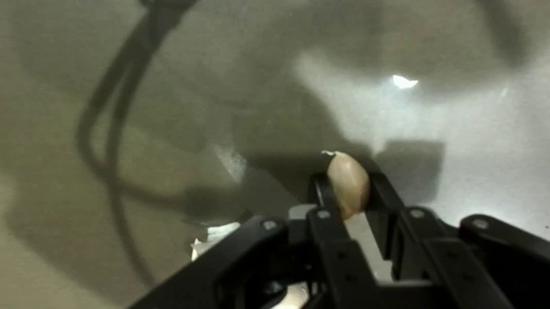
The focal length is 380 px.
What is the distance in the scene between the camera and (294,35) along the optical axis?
5.89 inches

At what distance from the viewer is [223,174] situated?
17.0 centimetres

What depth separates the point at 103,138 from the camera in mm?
167

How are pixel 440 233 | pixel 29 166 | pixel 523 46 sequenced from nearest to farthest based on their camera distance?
pixel 440 233 → pixel 523 46 → pixel 29 166

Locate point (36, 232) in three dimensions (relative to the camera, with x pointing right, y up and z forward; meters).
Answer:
(-0.115, -0.037, 0.184)

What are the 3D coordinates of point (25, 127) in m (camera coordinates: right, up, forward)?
(-0.108, 0.011, 0.166)

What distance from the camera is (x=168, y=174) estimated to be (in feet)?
0.562

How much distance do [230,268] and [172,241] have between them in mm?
92

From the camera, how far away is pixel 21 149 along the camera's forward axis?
0.170 metres

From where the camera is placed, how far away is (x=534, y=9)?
143 mm

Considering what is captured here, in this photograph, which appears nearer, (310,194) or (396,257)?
(396,257)

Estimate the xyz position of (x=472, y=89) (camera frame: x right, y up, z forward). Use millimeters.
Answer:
(81, 26, 154)

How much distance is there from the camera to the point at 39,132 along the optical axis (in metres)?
0.167

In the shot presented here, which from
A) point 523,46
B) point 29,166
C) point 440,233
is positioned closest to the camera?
point 440,233

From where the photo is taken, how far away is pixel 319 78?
0.508 feet

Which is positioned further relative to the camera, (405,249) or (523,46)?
(523,46)

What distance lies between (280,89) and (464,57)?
0.074 metres

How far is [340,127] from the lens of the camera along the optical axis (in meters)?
0.161

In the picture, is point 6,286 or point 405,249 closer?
point 405,249

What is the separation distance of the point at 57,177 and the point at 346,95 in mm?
134

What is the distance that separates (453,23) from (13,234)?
218 mm

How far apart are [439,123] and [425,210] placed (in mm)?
47

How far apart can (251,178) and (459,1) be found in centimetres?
10.9
